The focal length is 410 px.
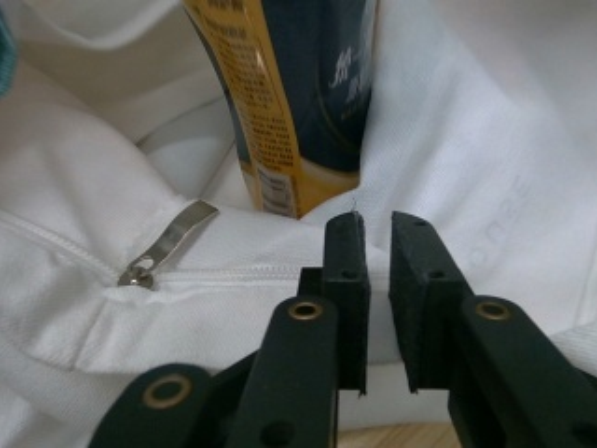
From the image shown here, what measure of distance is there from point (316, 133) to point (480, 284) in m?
0.087

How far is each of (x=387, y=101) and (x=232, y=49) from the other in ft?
0.180

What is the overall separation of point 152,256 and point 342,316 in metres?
0.052

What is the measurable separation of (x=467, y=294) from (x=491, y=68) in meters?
0.124

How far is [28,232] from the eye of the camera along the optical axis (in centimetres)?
9.6

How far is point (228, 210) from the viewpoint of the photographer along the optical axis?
122 mm

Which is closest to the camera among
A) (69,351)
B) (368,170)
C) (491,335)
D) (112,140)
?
(491,335)

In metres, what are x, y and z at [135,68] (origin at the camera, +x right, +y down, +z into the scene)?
(-0.073, -0.070, 0.188)

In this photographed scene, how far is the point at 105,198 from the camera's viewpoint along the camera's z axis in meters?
0.117

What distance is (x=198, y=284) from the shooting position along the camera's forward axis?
0.096 metres

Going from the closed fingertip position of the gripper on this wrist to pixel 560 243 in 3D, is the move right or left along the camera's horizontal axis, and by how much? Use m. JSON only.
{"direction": "right", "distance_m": 0.088}

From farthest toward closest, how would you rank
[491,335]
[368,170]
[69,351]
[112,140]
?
[112,140], [368,170], [69,351], [491,335]

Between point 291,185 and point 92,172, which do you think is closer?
point 92,172

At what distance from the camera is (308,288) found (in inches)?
3.31

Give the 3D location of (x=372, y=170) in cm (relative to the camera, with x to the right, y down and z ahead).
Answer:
(2.1, -1.5, 11.5)

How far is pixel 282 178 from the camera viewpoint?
0.139 m

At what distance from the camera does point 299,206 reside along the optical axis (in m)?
0.146

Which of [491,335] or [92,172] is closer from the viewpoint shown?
[491,335]

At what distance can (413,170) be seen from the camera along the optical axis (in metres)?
0.126

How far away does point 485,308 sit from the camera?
6.9 cm

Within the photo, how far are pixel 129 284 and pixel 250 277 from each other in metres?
0.027

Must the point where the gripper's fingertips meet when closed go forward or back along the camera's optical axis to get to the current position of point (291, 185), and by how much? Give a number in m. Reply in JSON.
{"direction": "forward", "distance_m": 0.030}

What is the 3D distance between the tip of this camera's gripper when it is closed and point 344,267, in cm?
3.3

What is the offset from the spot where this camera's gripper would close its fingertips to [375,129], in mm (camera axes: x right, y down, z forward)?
(4, -36, 11)

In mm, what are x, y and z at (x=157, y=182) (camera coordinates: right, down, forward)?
(-43, -13, 130)

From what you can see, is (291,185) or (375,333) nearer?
(375,333)

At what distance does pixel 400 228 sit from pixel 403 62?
0.071m
